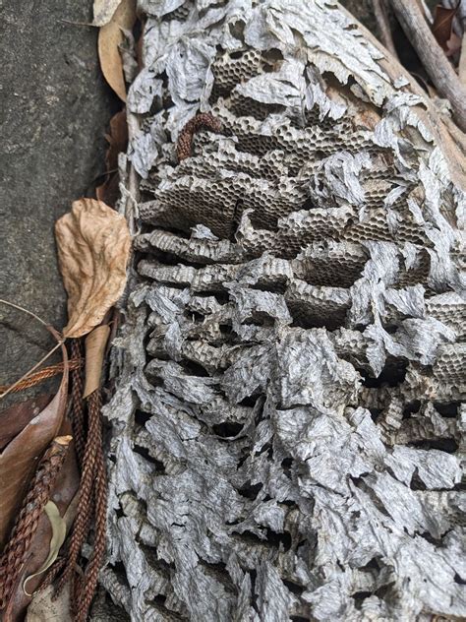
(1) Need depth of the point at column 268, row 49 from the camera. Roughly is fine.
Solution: 45 centimetres or so.
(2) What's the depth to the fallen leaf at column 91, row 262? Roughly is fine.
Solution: 46 centimetres, roughly.
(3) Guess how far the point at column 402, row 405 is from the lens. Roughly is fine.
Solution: Approximately 40 centimetres.
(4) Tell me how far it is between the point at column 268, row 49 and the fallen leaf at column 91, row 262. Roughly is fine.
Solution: 15 centimetres
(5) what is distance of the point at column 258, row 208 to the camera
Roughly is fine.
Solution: 44 centimetres, roughly.
